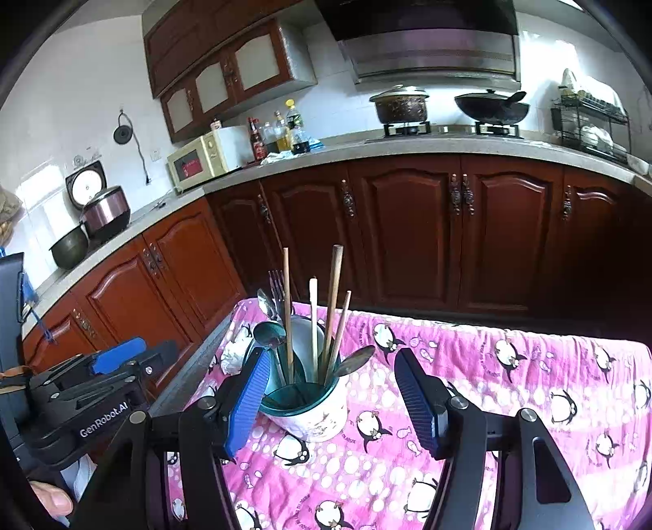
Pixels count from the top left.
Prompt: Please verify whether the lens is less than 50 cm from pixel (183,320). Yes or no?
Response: no

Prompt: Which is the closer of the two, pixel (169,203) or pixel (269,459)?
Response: pixel (269,459)

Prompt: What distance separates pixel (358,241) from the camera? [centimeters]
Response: 100.0

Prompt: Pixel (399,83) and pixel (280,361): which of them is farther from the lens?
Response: pixel (399,83)

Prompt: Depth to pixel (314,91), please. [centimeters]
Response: 111.3

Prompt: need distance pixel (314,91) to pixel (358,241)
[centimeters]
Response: 97.1

